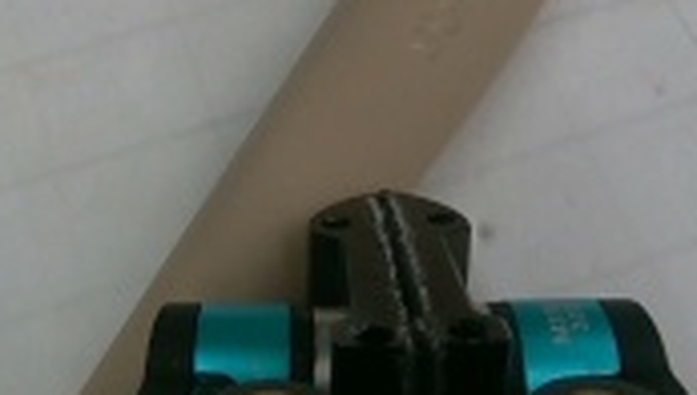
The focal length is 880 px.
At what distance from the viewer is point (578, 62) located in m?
0.133

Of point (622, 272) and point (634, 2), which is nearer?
point (622, 272)

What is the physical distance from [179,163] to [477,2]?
45mm

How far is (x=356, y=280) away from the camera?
83 mm

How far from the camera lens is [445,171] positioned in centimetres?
12.3

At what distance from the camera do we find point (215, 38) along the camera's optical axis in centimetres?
13.1

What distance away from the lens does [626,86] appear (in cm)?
13.1

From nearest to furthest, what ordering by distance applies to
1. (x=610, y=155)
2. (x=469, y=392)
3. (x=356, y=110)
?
(x=469, y=392)
(x=356, y=110)
(x=610, y=155)

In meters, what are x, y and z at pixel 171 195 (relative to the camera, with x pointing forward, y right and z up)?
(0.119, -0.025, 0.000)

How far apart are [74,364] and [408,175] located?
0.157 feet

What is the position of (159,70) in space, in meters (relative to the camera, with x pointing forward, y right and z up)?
(0.128, -0.028, 0.019)

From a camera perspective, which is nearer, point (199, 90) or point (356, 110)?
point (356, 110)

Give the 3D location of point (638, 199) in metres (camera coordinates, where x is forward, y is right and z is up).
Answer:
(0.123, 0.039, 0.000)

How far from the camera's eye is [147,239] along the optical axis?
0.116m

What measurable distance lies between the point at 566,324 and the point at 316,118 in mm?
36

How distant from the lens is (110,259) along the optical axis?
11.4cm

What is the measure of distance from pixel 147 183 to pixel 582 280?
2.36 inches

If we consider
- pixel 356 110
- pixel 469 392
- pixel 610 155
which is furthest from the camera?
pixel 610 155

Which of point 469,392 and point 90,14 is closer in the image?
point 469,392

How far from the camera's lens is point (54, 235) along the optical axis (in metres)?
0.115

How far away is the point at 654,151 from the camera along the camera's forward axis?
0.415 ft
